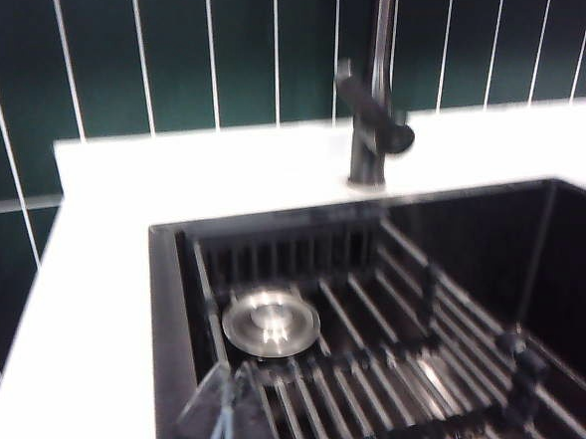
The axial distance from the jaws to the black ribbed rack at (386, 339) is 0.240 m.
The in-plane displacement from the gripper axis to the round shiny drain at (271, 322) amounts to 0.003 m right and 0.203 m down.
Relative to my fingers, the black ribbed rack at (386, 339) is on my right.
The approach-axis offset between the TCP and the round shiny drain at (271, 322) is 0.228 m.
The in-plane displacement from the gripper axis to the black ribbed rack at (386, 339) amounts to 0.109 m right and 0.235 m down.
